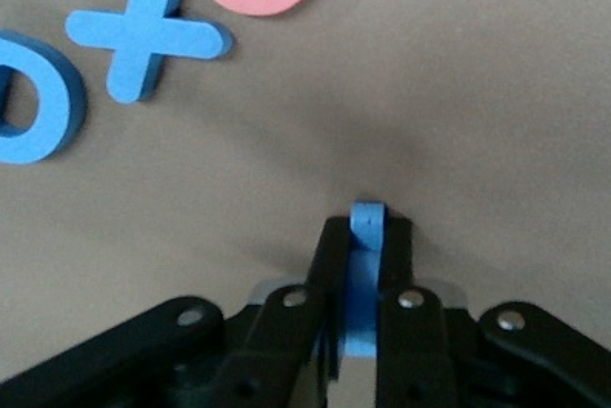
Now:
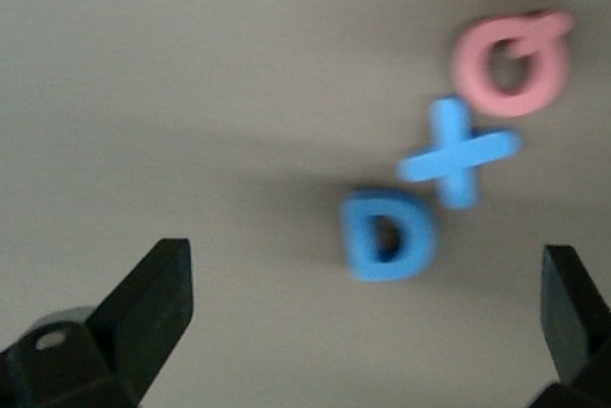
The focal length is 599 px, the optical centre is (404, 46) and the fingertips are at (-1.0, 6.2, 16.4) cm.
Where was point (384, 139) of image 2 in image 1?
out of view
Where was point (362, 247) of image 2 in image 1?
out of view
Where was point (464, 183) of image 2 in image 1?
[138, 71]
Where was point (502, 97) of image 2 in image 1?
out of view
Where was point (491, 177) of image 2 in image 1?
[178, 78]
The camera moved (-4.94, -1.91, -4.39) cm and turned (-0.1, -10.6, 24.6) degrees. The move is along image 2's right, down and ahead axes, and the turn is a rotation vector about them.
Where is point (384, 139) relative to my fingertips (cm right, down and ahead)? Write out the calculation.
Same point in image 1: out of view, so can't triangulate
Depth ≈ 20.6 cm
Right of the camera = (x - centre x) · depth / focal length = (384 - 404) · 20.6 / 599 = -0.7 cm
Down from the camera = (y - centre y) · depth / focal length = (139 - 46) · 20.6 / 599 = 3.2 cm
From the fingertips = (right, down, depth) - fingertips = (-0.7, 3.2, 20.6) - (-1.0, 6.2, 16.4) = (0.3, -3.0, 4.2) cm
Between the fingers? no
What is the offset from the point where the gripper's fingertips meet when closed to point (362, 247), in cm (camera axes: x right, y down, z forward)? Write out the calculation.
Same point in image 1: out of view, so can't triangulate
Depth ≈ 20.6 cm
Right of the camera = (x - centre x) · depth / focal length = (362 - 404) · 20.6 / 599 = -1.4 cm
Down from the camera = (y - centre y) · depth / focal length = (247 - 46) · 20.6 / 599 = 6.9 cm
From the fingertips = (right, down, depth) - fingertips = (-1.4, 6.9, 20.6) - (-1.0, 6.2, 16.4) = (-0.4, 0.7, 4.2) cm
Between the fingers? no
